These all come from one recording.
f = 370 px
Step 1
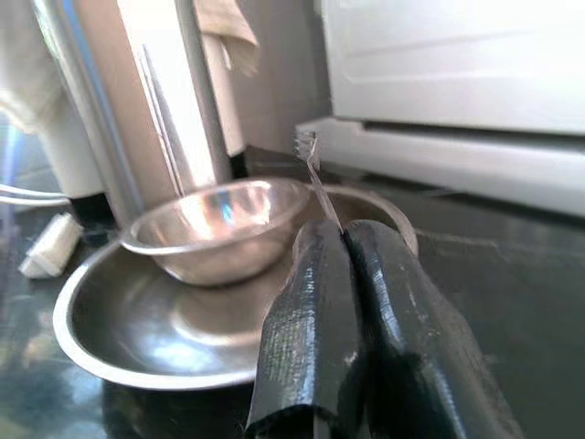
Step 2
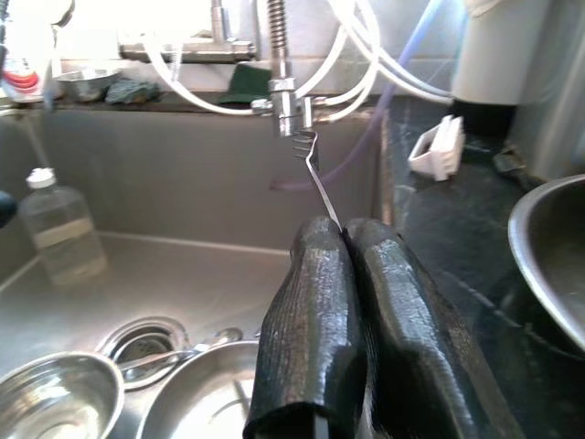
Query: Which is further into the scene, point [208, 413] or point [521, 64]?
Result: point [208, 413]
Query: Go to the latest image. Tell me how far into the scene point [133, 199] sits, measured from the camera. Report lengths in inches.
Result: 22.2 inches
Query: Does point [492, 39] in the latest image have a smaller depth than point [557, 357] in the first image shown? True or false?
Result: false
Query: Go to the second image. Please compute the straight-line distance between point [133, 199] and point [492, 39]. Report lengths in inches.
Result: 19.7 inches
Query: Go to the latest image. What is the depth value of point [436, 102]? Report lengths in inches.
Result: 14.8 inches
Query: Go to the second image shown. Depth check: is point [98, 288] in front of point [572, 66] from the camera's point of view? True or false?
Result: false
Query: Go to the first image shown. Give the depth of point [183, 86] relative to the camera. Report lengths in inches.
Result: 11.2 inches
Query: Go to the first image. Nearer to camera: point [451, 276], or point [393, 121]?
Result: point [451, 276]
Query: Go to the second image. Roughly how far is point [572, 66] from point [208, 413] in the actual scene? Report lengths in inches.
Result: 15.8 inches
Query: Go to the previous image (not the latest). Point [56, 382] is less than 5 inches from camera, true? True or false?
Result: false
